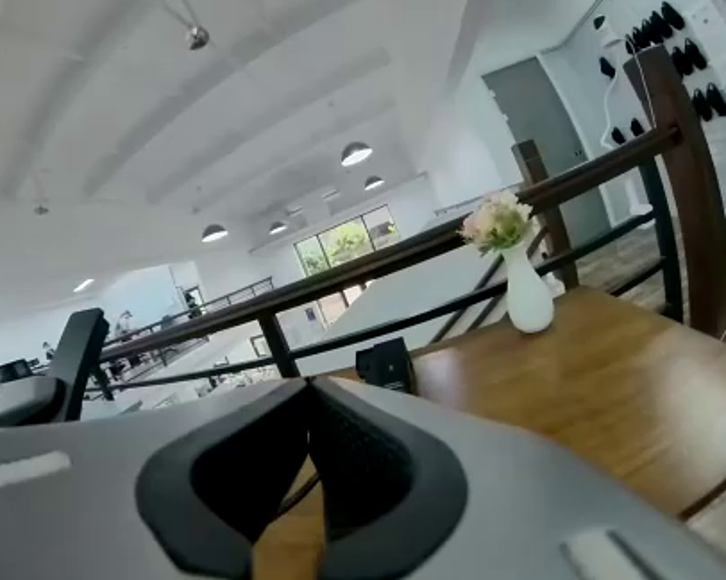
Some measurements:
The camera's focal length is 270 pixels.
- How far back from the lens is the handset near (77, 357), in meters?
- Roughly 0.150 meters.
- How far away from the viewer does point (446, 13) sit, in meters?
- Somewhere near 1.481 meters.
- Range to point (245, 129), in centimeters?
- I'd estimate 387.7 centimeters.
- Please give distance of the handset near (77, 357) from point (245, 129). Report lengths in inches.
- 196.6 inches
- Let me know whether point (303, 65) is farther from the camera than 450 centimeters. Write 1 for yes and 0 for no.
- 0
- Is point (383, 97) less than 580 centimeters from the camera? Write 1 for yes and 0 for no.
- 1
